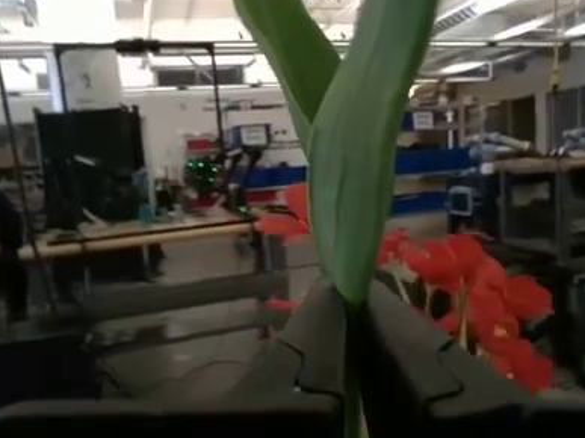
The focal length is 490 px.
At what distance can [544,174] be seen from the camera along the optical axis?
367.9 centimetres

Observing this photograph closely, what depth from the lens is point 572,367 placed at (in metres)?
2.437

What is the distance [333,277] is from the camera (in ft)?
0.298

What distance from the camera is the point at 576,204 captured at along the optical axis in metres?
3.406

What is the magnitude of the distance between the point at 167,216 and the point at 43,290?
2.436 feet

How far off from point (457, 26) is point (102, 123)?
3775 mm

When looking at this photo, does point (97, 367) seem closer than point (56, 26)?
Yes

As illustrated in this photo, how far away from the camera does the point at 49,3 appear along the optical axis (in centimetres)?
466.9

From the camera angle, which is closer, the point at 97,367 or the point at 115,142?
the point at 97,367

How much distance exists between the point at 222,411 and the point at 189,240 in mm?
2484

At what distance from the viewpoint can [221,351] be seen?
3.105 m

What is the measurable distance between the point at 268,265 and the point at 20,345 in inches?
51.61

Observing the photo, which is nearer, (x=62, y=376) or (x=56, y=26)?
(x=62, y=376)

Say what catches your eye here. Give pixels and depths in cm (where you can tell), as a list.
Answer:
- green stem (354,404)
- leaves (351,142): 8.3 cm

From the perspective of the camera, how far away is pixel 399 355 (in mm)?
72

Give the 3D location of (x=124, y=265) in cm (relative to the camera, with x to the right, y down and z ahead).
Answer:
(-86.6, 24.0, 257.7)

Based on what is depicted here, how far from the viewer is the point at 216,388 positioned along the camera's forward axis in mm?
2624

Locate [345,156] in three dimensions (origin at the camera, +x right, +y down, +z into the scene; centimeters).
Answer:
(0.9, -1.1, 8.4)
